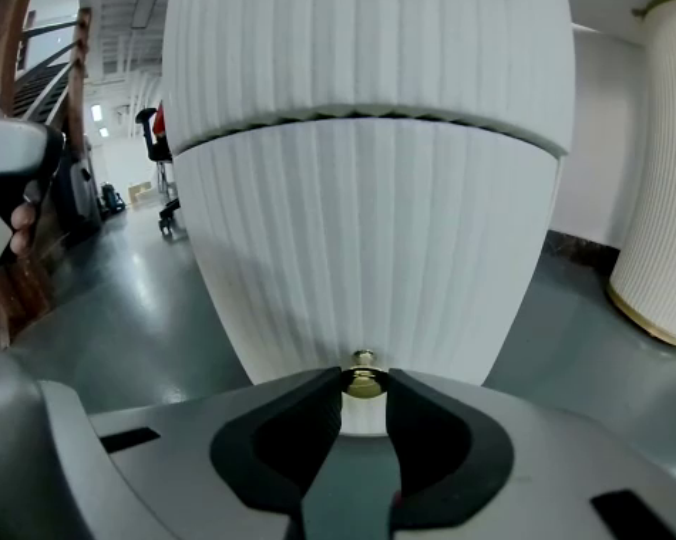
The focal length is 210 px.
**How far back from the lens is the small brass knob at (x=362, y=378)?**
10.4 cm

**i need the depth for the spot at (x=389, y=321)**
10.6 cm

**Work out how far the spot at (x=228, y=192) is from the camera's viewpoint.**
9.1 cm

